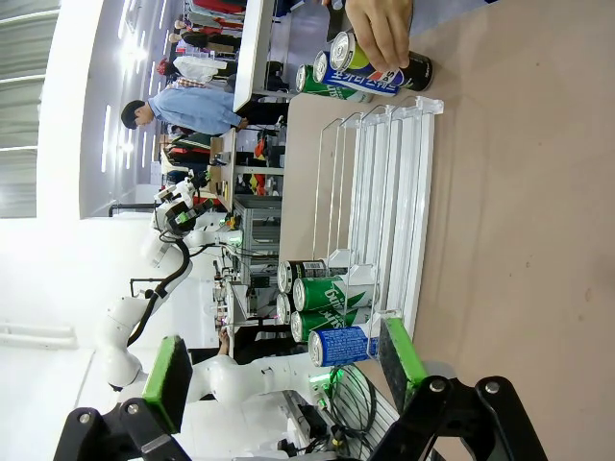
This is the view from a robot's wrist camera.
Range to the point at (x=129, y=90)?
(A) 3.1 meters
(B) 7.7 meters
(C) 4.8 meters
-> C
How much further away from here is the point at (x=307, y=83) than the point at (x=401, y=370)?
(A) 0.2 meters
(B) 0.1 meters
(C) 0.9 meters
(D) 0.4 meters
-> D
camera distance: the point at (x=134, y=422) less than the point at (x=144, y=13)?
(A) No
(B) Yes
-> B
What's the straight distance from the point at (x=401, y=370) over to the point at (x=307, y=83)?
(A) 0.3 meters
(B) 1.3 meters
(C) 0.8 meters
(D) 0.5 meters
-> D
Tell me which of the point at (x=205, y=343) and the point at (x=143, y=163) sits nearer to the lens.
(A) the point at (x=143, y=163)
(B) the point at (x=205, y=343)
-> B
